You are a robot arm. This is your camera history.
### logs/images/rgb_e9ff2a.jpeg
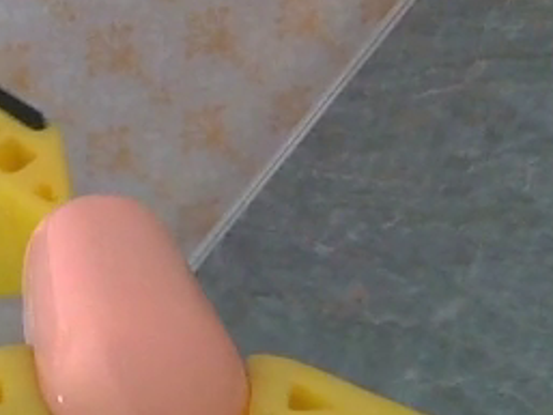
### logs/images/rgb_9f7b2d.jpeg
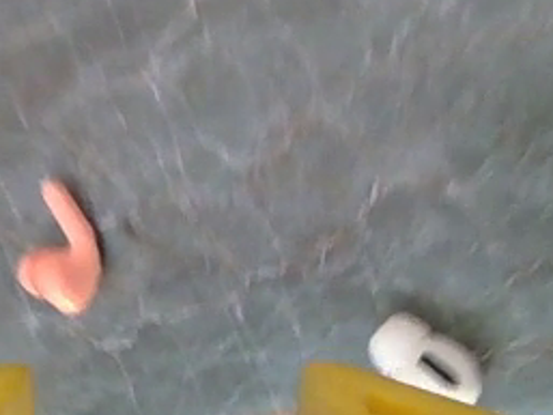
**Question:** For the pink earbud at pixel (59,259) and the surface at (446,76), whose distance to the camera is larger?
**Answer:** pink earbud at pixel (59,259)

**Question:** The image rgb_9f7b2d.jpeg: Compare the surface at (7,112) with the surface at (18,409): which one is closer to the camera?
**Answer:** surface at (18,409)

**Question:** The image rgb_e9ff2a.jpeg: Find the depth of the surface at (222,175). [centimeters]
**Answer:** 83.1

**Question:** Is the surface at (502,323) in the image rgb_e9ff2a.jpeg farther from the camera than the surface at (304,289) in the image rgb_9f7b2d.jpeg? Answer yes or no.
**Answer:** Yes.

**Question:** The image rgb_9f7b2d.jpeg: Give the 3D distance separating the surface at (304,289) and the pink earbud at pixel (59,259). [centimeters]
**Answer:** 6.3

